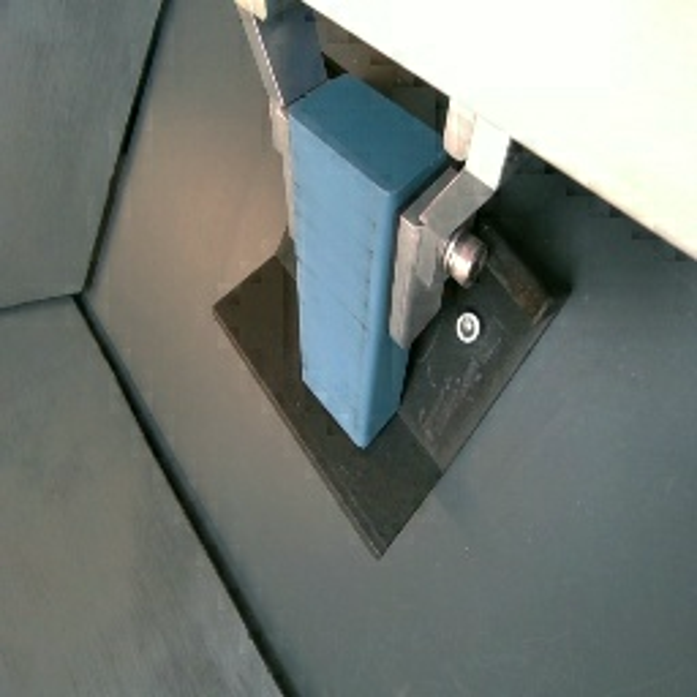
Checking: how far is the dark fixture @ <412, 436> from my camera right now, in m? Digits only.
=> 0.194
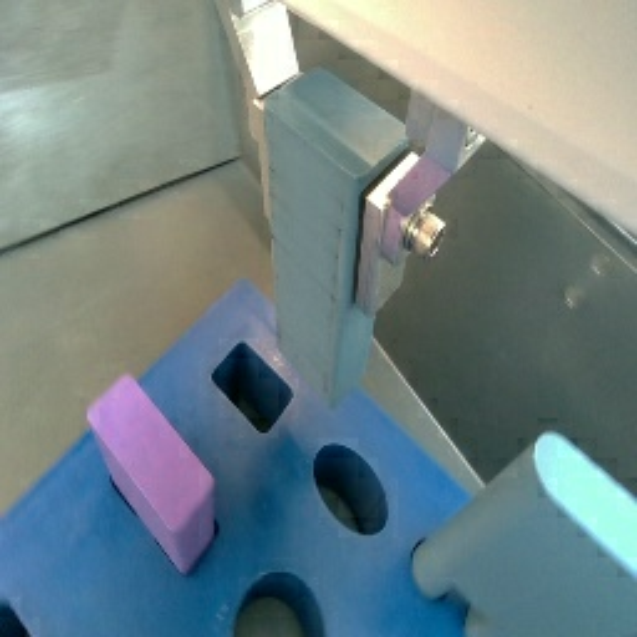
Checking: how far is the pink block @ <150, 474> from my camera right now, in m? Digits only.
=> 0.148
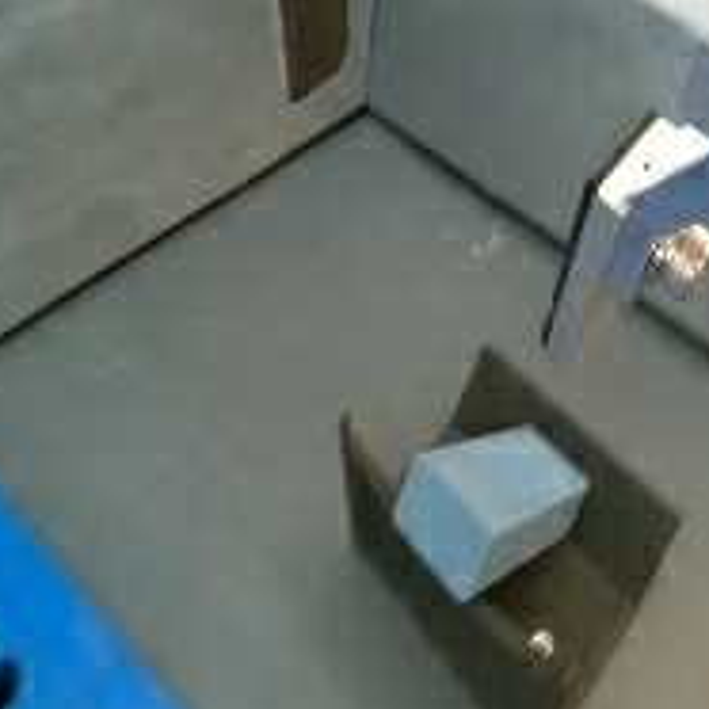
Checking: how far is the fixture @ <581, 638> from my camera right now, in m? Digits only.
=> 0.276
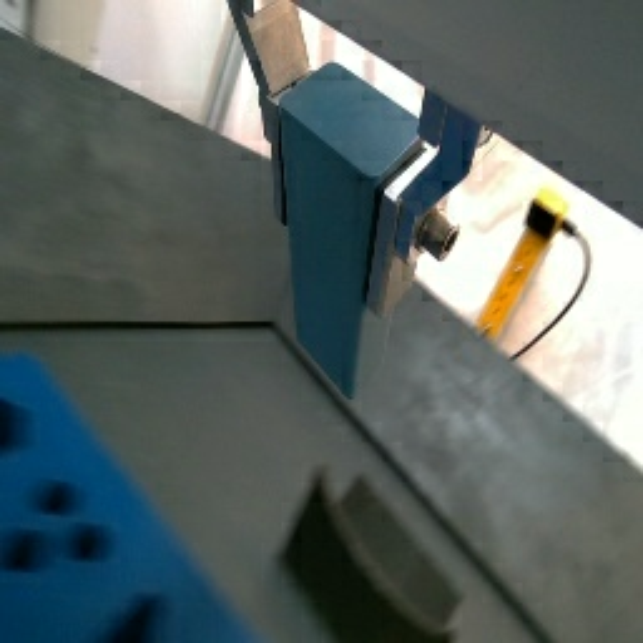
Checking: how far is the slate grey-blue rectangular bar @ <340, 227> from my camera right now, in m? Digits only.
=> 0.129
